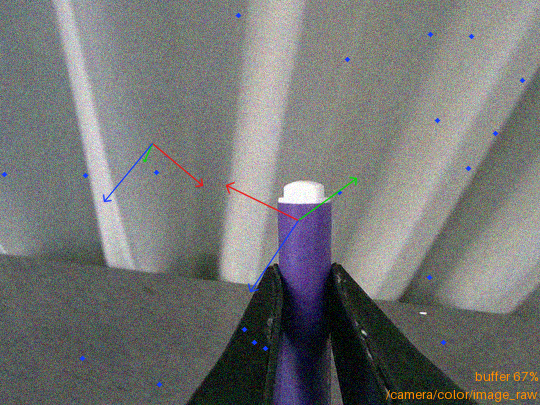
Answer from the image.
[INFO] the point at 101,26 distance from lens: 9.3 inches
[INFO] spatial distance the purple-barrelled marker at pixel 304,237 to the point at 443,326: 16.5 inches
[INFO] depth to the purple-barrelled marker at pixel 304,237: 3.5 inches
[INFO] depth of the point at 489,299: 16.9 inches
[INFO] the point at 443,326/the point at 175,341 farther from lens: the point at 443,326
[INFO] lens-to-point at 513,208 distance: 14.2 inches
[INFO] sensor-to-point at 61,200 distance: 15.3 inches
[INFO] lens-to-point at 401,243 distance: 14.6 inches
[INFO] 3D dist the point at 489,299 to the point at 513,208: 5.4 inches
